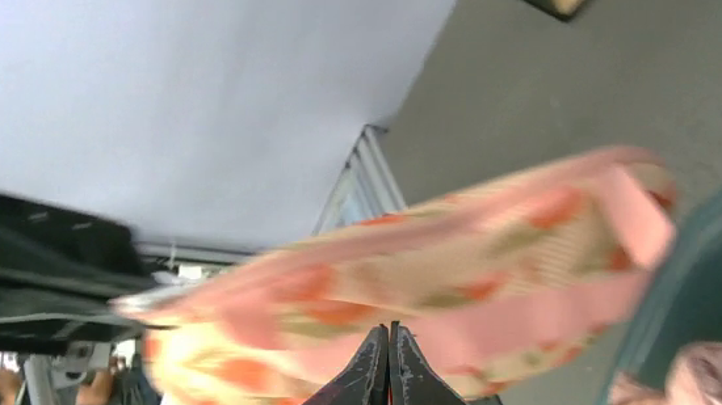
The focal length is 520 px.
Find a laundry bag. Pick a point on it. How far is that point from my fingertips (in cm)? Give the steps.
Where the fingertips would meet: pixel (389, 336), depth ≈ 14.9 cm
Laundry bag: pixel (506, 271), depth ≈ 22.2 cm
Forward = object depth − fingertip depth = 22.2 − 14.9 = 7.3 cm
Right of the fingertips ≈ 4.8 cm
Down from the fingertips ≈ -1.8 cm
Total distance = √(forward² + right² + down²) = √(7.3² + 4.8² + (-1.8)²) = 8.9 cm
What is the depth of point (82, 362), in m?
0.253
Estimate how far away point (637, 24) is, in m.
0.395
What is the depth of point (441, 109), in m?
0.607
